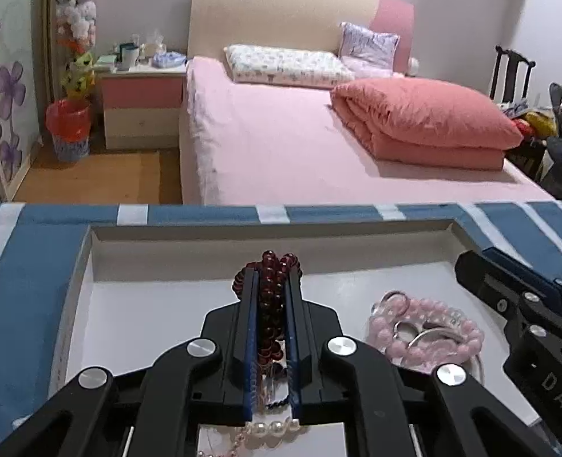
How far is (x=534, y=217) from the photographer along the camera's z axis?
0.418m

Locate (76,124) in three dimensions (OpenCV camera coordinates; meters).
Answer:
(-1.031, -0.500, 1.508)

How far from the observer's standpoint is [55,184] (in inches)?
57.03

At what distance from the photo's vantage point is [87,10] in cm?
137.2

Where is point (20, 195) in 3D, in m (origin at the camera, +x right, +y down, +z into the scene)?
(-1.219, -0.120, 1.329)

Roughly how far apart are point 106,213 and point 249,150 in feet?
2.712

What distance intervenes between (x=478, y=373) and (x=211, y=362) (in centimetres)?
22.5

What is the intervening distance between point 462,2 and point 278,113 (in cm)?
199.5

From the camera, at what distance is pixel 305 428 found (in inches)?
6.96

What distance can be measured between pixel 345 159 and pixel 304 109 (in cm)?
41.6

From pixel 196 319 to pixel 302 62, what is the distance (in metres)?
1.746

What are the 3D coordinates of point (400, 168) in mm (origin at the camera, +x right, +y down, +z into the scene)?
(411, -199, 1154)

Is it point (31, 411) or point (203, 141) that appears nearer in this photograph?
point (31, 411)

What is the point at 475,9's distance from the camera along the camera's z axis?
2082mm

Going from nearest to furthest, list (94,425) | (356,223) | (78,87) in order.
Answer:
(94,425), (356,223), (78,87)

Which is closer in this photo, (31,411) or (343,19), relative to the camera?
(31,411)

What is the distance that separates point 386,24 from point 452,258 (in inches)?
85.81

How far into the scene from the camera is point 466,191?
111.3 cm

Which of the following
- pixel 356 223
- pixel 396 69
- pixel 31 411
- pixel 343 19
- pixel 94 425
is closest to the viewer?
pixel 94 425

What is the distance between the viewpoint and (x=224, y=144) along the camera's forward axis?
3.562 feet

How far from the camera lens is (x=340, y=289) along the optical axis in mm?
269

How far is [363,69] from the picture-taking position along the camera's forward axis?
1869 mm
